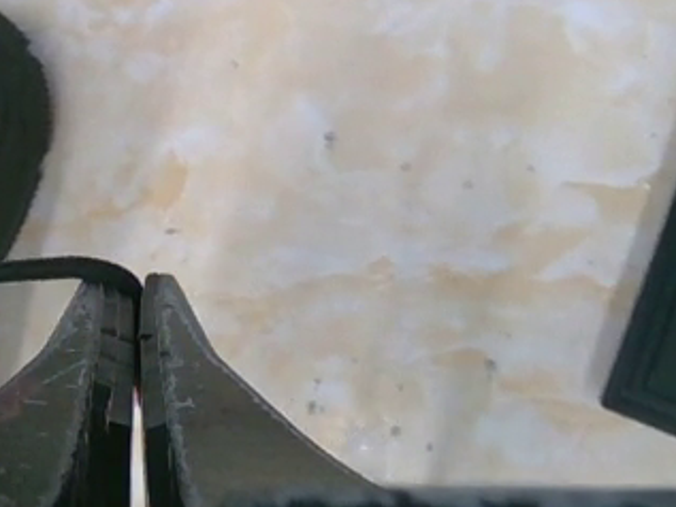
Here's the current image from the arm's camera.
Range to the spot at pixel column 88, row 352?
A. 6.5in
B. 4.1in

B

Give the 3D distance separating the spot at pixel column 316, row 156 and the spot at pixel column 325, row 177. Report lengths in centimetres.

0.8cm

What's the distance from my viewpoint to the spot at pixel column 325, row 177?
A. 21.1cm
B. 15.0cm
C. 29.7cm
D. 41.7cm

C

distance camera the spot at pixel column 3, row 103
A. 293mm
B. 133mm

A

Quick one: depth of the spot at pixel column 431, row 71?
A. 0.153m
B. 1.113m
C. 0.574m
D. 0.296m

D

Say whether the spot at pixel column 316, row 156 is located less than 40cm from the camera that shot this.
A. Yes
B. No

A

